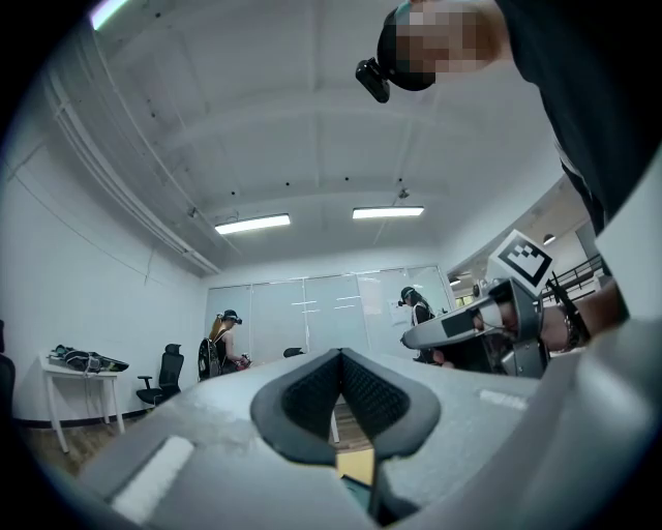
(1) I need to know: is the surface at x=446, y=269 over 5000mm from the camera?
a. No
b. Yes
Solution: a
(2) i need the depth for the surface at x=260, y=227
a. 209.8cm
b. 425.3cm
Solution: a
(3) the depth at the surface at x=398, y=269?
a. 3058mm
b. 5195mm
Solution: a
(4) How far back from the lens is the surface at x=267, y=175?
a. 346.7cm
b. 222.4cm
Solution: b
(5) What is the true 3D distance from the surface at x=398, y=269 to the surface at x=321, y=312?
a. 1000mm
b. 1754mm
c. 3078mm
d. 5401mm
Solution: b
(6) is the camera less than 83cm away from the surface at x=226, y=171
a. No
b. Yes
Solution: a
